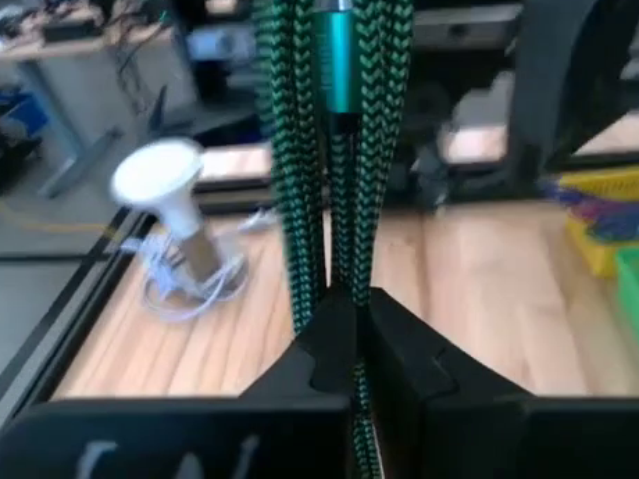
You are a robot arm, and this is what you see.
Input: how long is the thing, the green-cased connector
(in cm) Digits only.
Output: 1.8
